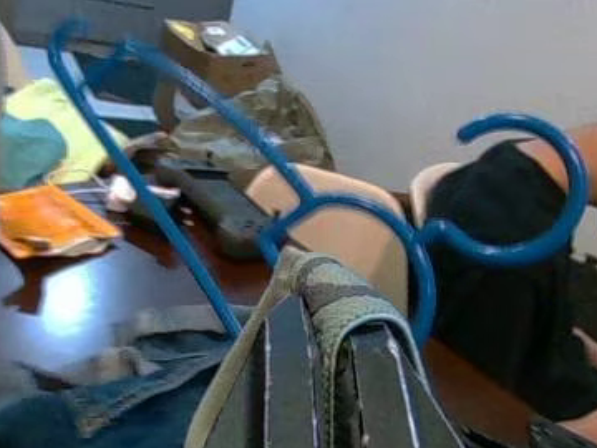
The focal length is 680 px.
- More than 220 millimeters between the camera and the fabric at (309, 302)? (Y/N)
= N
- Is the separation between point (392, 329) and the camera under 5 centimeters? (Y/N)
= N
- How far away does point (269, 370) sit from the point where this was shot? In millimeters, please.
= 83
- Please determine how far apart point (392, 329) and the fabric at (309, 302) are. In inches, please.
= 0.6
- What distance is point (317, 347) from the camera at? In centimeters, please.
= 9.0
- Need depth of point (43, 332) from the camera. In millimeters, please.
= 481
